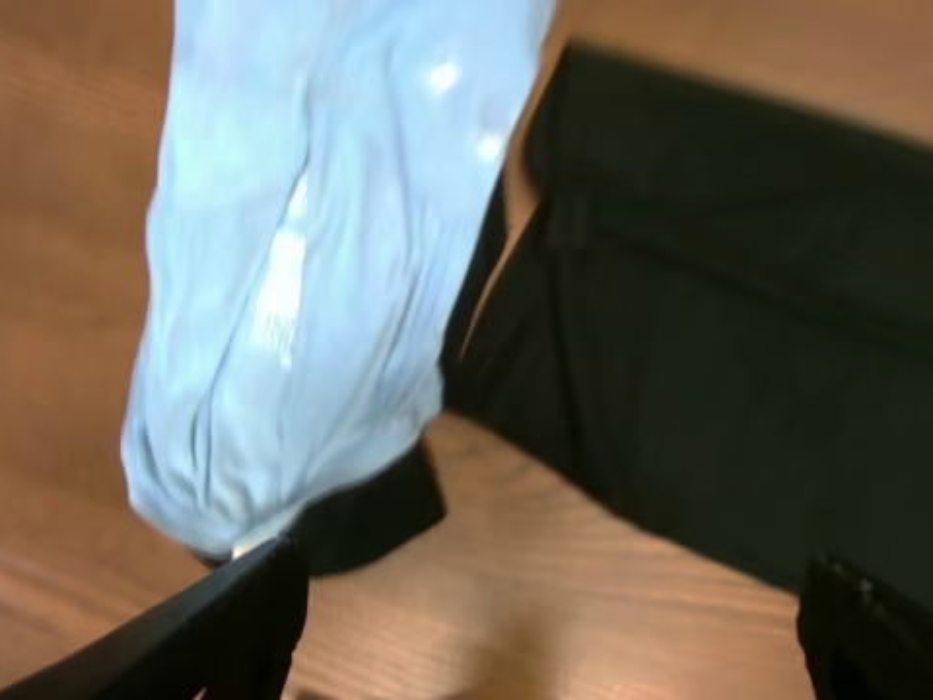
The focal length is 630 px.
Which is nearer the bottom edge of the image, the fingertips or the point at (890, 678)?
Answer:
The point at (890, 678) is nearer the bottom of the image than the fingertips.
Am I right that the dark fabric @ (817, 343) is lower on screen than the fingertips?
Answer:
No.
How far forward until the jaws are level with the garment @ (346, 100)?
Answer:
35.2cm along the approach axis.
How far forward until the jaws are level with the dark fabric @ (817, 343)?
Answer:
32.0cm along the approach axis.
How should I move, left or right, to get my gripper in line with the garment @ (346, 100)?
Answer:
Left, that's it.
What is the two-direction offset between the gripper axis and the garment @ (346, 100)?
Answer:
The gripper should go 13.3cm left and 4.0cm up.
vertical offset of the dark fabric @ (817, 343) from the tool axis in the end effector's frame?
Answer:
Shift 11.3cm down.
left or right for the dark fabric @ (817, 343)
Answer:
The answer is right.
